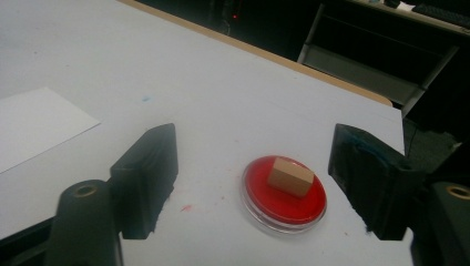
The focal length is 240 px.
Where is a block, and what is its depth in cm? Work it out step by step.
Location: (290, 176)
Endpoints: (271, 169), (311, 185)
Apparent size = √((311 - 271)² + (185 - 169)²) = 43 px
True size ≈ 3.5 cm
Distance from the camera = focal length · true size / apparent size = 240 · 3.5 / 43 = 19.5 cm
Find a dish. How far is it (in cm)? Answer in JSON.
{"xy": [285, 194], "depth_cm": 21.5}
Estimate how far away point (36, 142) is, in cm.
22.3
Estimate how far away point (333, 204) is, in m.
0.237
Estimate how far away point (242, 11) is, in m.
1.874
